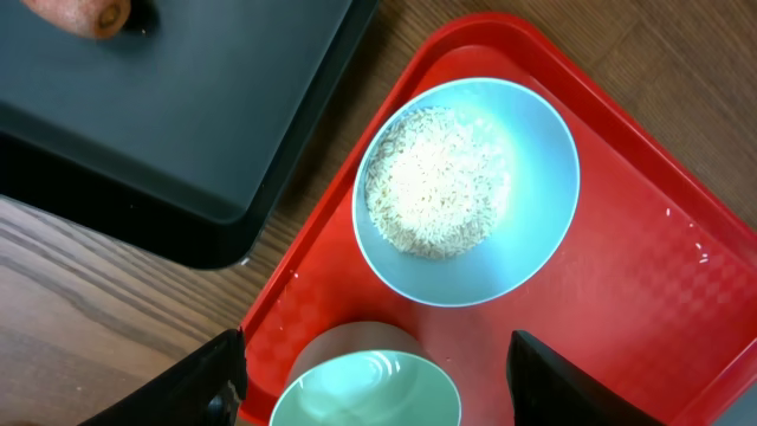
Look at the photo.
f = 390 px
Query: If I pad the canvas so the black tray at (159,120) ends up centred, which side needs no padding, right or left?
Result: Right
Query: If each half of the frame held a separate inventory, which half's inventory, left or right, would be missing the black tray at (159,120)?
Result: Right
